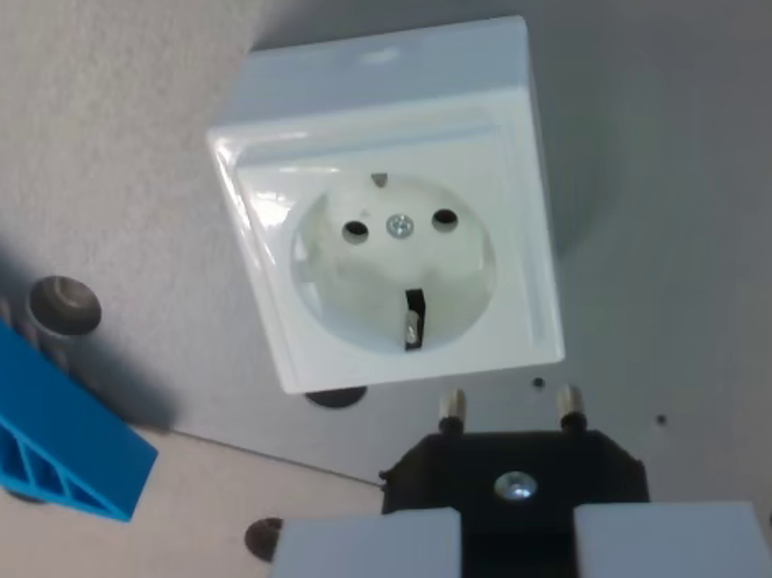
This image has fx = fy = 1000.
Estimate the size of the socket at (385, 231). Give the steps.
Real span ≈ 7.4 cm
Opposite edges: (361, 38), (405, 380)
Apparent span = sqrt((405 - 361)^2 + (380 - 38)^2) = 345 px
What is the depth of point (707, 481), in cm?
28.3
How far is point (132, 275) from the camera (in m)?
0.252
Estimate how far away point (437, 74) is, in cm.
19.4
